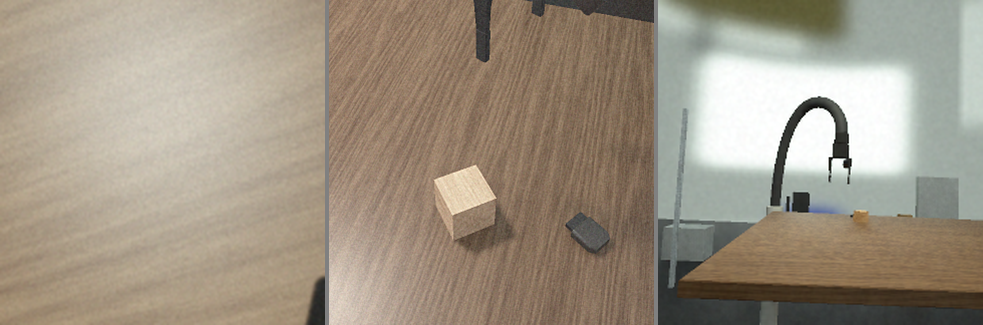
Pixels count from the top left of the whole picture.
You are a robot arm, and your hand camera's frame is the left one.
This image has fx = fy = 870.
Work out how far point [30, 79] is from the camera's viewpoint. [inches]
about 10.2 inches

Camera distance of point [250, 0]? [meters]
about 0.254 meters

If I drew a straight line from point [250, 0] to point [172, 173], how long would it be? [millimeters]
about 60 millimeters

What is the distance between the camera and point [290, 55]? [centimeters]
about 26.4 centimeters

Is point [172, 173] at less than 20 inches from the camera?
yep

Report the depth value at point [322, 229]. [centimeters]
about 29.6 centimeters

